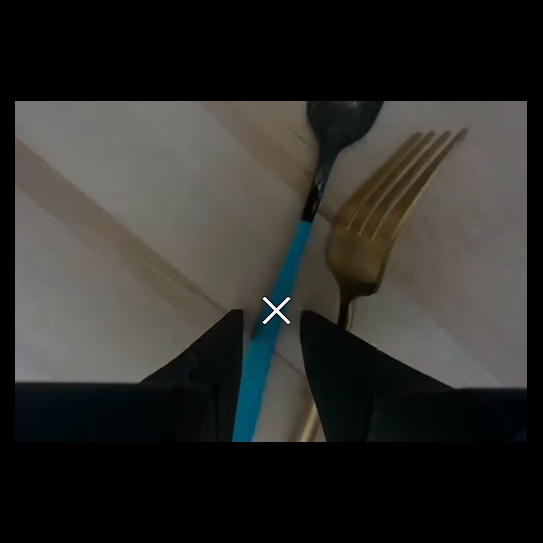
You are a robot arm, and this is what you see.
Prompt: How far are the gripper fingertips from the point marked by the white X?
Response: approximately 0.6 cm

